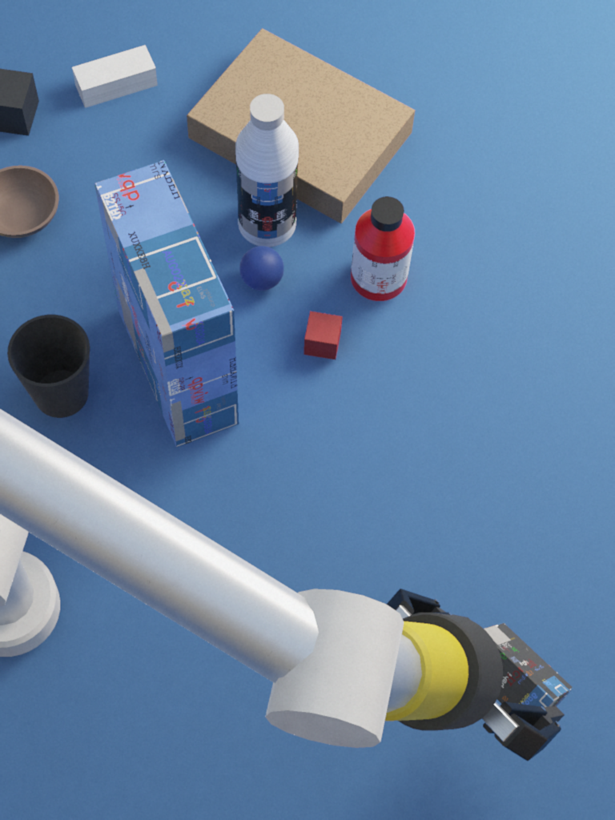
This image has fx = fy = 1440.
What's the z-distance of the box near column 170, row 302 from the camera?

approximately 1.14 m

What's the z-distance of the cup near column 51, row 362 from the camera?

approximately 1.34 m

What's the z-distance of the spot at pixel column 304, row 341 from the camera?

approximately 1.34 m

